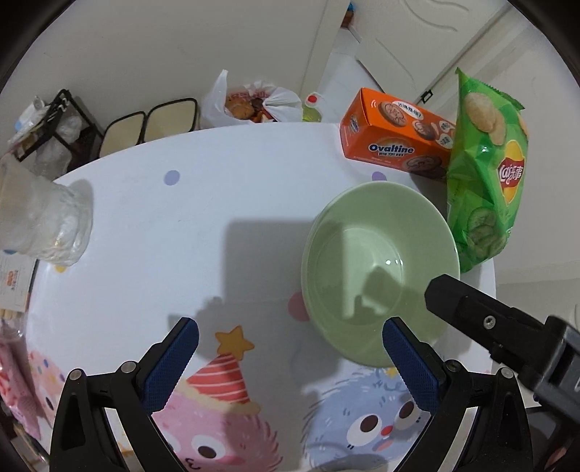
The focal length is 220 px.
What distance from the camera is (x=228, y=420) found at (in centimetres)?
15.2

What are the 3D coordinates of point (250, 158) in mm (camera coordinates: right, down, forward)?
(-36, -85, 181)

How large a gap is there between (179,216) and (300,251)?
0.105 metres

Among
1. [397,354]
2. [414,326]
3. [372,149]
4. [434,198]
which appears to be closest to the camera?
[397,354]

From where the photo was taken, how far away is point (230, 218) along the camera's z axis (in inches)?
6.82

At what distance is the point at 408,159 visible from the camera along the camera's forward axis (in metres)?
0.178

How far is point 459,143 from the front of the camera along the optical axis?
0.117 meters

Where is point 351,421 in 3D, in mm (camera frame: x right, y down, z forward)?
(58, 160, 166)

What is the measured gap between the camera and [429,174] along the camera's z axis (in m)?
0.199

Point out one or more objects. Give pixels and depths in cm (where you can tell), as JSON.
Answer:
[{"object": "round table", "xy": [202, 203], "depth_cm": 17.1}, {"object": "orange Ovaltine box", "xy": [394, 145], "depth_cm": 16.0}, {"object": "white plastic bag", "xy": [253, 103], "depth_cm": 74.1}, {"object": "clear ribbed glass", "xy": [47, 224]}, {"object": "pale green bowl", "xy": [381, 268], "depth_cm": 18.3}]

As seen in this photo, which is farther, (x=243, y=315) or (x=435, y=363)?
(x=243, y=315)

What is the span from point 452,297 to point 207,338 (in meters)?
0.166

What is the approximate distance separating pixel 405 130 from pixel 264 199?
132 mm

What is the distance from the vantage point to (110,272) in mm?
152

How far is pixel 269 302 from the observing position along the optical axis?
17.0cm

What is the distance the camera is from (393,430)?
6.68 inches

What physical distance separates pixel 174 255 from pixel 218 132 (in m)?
0.120
